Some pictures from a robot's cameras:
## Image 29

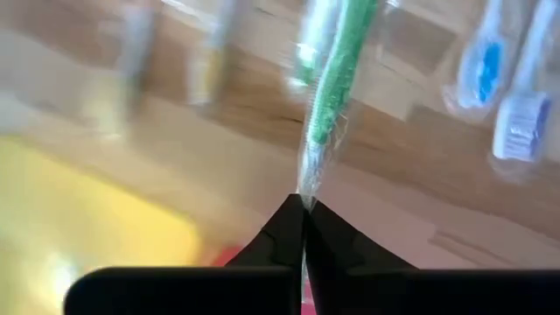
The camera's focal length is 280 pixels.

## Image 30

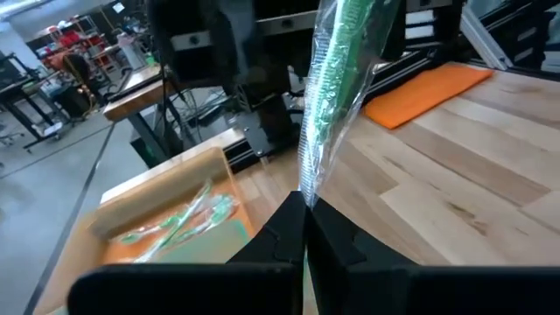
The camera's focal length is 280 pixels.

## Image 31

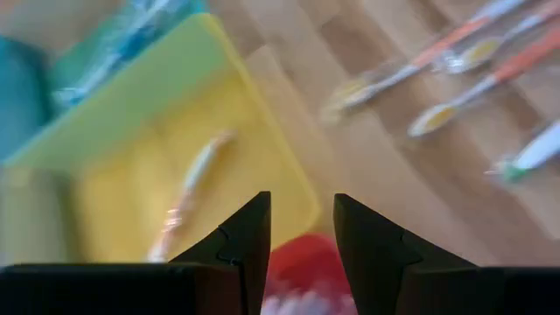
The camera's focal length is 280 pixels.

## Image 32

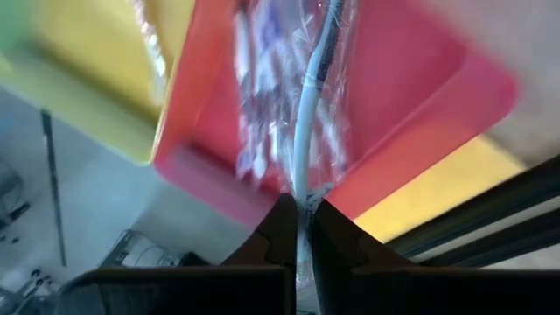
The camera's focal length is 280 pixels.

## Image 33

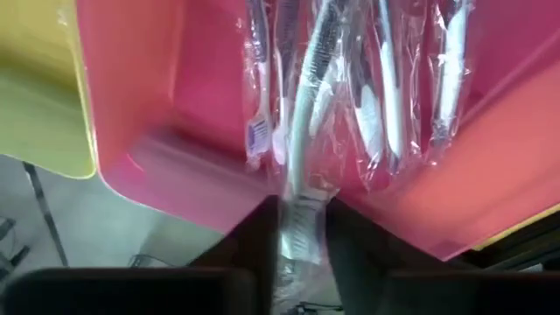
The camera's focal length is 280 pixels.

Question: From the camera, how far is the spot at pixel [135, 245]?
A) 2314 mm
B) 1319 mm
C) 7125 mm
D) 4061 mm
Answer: A

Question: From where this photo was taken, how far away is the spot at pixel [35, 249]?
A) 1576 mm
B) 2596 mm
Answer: B

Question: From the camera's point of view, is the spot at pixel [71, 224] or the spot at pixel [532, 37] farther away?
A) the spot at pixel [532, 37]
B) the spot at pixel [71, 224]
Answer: B

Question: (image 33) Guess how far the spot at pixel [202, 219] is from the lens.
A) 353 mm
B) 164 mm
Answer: B

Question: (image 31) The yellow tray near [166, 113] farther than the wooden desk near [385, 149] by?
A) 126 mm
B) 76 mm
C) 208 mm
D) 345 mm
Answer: B

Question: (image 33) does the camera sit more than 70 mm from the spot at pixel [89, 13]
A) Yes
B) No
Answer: A

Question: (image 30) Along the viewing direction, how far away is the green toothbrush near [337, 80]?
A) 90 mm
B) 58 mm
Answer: A

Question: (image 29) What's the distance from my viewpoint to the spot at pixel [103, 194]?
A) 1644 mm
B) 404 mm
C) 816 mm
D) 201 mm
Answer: D

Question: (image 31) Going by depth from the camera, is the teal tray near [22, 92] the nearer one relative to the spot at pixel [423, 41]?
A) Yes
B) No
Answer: B

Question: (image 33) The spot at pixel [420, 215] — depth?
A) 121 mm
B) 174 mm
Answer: B

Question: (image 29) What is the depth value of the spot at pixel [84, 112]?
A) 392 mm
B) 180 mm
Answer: B

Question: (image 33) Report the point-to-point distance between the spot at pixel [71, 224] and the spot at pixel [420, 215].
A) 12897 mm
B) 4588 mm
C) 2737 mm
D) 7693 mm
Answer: C

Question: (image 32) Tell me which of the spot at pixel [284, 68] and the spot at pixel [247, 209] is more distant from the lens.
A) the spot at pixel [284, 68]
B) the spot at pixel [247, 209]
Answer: B

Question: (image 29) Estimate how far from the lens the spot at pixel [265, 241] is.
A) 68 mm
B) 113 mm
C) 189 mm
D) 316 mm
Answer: A

